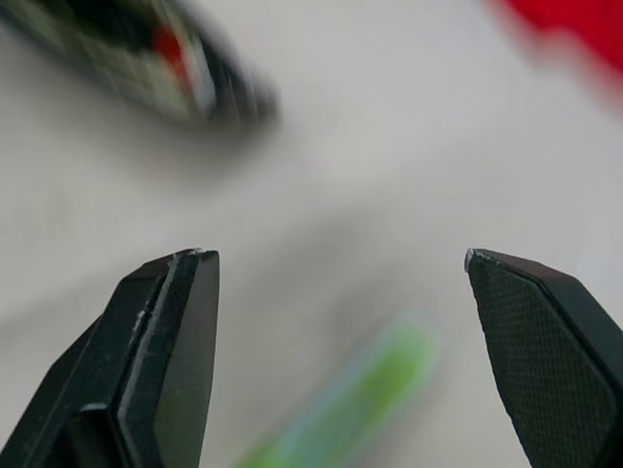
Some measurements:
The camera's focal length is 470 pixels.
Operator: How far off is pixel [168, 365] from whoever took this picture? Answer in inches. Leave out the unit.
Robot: 2.4
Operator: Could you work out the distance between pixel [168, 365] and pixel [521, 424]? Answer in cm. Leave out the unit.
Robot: 6.0
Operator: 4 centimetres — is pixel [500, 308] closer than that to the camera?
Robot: no
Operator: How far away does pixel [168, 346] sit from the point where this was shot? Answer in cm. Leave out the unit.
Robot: 6.3
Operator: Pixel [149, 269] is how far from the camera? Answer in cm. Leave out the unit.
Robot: 7.8
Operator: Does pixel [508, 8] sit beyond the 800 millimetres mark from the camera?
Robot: no
